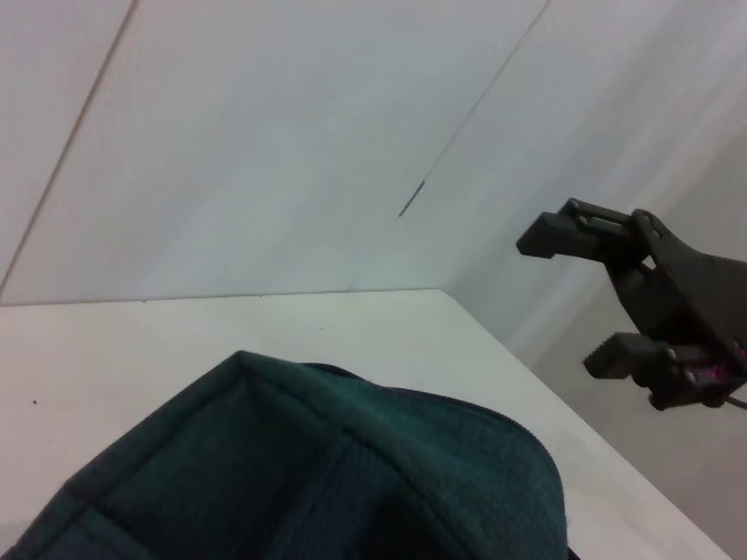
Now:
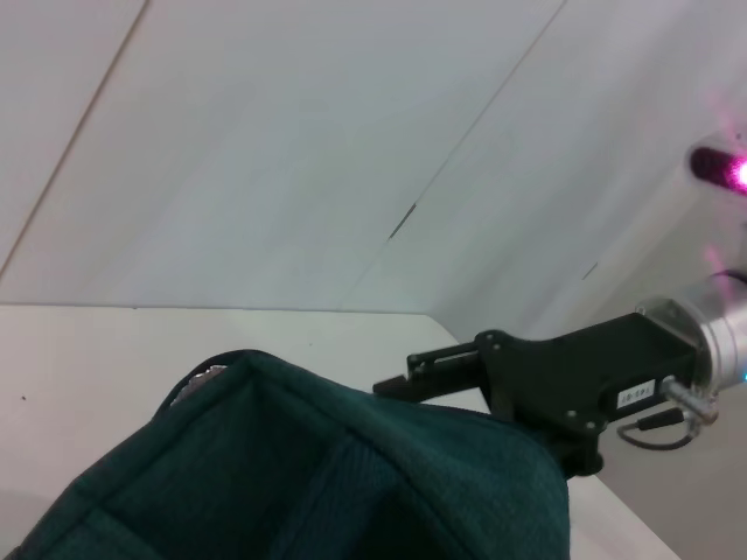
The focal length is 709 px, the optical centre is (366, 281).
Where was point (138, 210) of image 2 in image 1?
[140, 205]
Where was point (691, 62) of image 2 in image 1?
[706, 19]
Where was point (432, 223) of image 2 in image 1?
[442, 199]
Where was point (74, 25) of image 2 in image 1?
[62, 24]
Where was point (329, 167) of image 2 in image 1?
[334, 150]
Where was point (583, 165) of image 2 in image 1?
[596, 130]
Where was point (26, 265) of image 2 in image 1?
[31, 266]
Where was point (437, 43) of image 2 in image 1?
[440, 17]
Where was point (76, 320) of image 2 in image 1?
[85, 317]
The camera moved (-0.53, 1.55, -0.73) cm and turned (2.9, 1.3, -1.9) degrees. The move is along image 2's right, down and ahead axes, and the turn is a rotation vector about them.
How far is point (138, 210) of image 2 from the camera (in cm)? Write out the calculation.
In image 1: (140, 205)
Lens distortion: small
Corrected for the turn = (140, 205) rotated by (-2.9, -1.3, 1.9) degrees = (125, 233)
Shift in y = 233 - 210 = 23 px
Pixels from centre = 233 - 281 = -48 px
Depth = (focal length * move down - pixels from centre * move ahead) / shift = (709 * 1.55 - (-48) * (-0.73)) / 23 = (1098.95 - 35.04) / 23 = 1063.91 / 23 = 46.3 cm
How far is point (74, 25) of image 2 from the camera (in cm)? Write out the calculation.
In image 1: (62, 24)
Lens distortion: small
Corrected for the turn = (62, 24) rotated by (-2.9, -1.3, 1.9) degrees = (56, 52)
Shift in y = 52 - 25 = 27 px
Pixels from centre = 52 - 281 = -229 px
Depth = (focal length * move down - pixels from centre * move ahead) / shift = (709 * 1.55 - (-229) * (-0.73)) / 27 = (1098.95 - 167.17) / 27 = 931.78 / 27 = 34.5 cm
